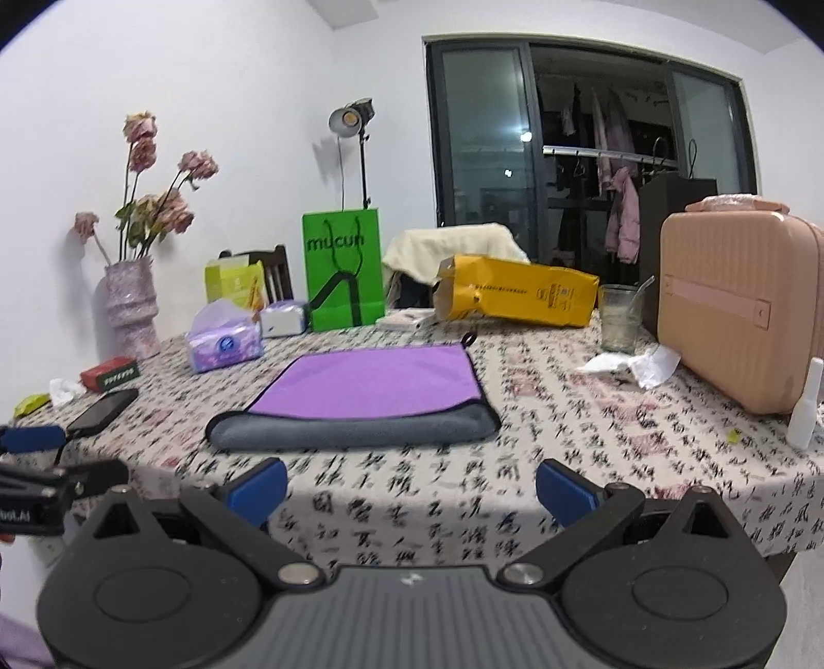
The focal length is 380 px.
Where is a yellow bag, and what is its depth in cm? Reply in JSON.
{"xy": [476, 284], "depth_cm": 68.7}
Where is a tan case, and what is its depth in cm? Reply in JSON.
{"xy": [710, 288], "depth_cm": 38.0}
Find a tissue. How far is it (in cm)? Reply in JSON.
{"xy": [224, 335], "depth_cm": 62.1}
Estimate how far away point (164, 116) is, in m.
0.778
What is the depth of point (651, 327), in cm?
65.7
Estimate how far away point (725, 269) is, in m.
0.340
